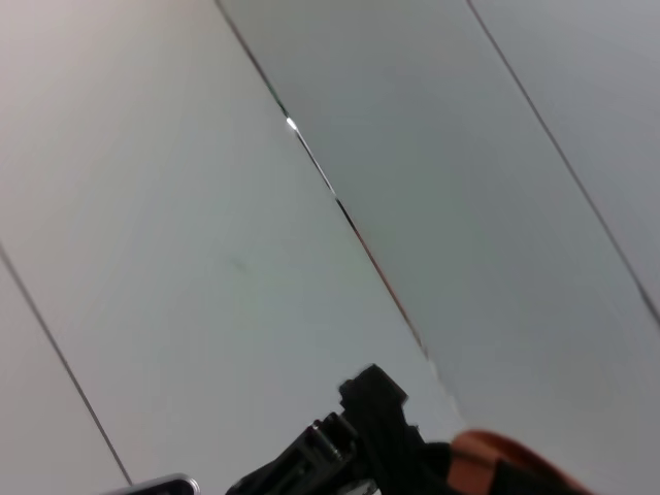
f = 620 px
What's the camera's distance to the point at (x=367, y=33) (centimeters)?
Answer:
61.4 cm
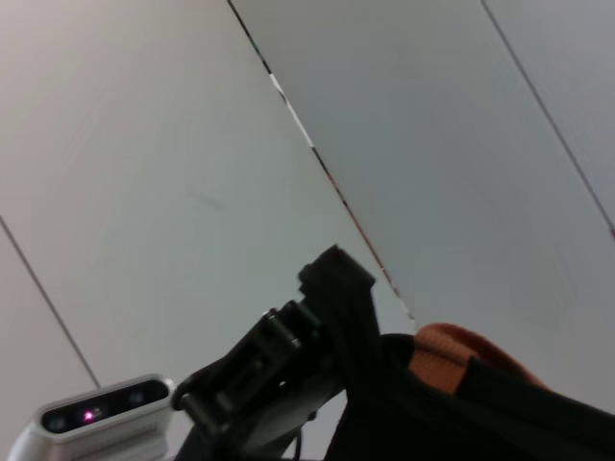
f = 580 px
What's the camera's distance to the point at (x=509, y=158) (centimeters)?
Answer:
50.0 cm
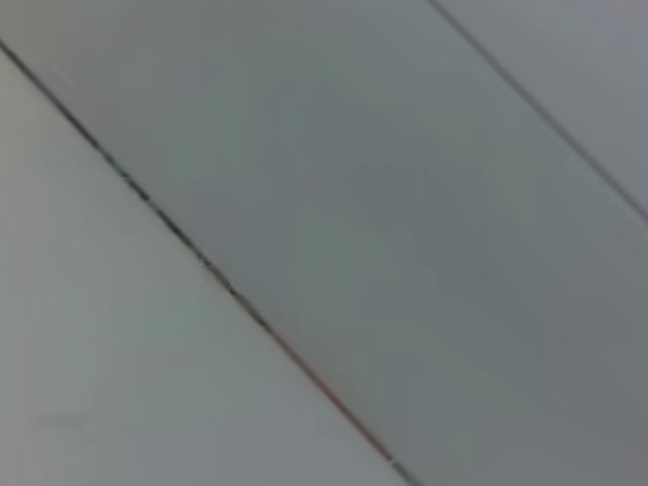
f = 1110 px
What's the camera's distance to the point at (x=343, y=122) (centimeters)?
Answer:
62.8 cm
